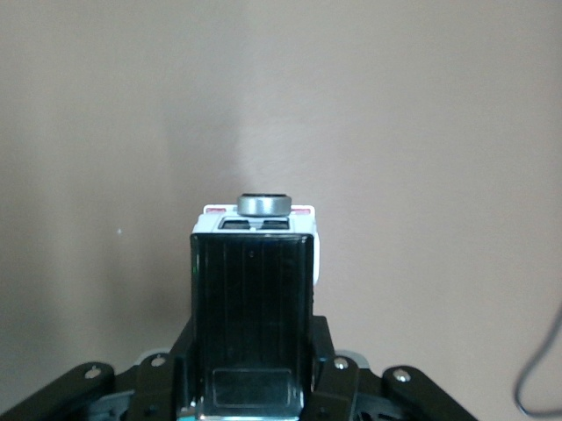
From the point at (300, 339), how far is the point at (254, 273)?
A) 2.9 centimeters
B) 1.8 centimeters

A

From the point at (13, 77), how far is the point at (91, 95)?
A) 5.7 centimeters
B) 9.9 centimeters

A

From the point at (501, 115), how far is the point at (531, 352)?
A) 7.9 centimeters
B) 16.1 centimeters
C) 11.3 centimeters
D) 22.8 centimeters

D

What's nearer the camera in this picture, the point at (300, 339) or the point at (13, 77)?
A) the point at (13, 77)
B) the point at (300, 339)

B

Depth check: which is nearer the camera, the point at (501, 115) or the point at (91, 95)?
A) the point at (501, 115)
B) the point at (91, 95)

B

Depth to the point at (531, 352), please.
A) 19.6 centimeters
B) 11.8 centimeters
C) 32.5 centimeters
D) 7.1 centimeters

C

